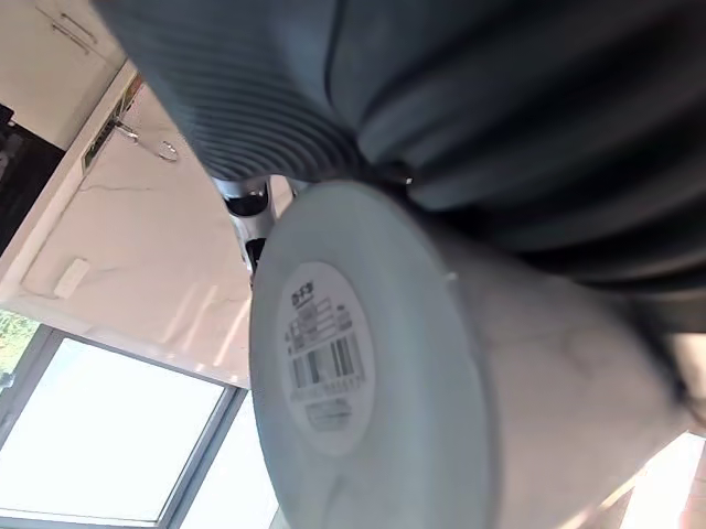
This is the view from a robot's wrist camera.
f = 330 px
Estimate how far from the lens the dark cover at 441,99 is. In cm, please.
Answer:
5.2 centimetres
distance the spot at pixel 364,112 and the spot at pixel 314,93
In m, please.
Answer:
0.011 metres
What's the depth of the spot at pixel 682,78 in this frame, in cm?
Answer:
4.3 centimetres
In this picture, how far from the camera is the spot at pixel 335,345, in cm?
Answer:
7.7 centimetres
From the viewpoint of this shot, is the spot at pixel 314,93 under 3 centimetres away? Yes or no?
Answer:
no
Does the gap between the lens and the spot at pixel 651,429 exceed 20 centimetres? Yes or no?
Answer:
no
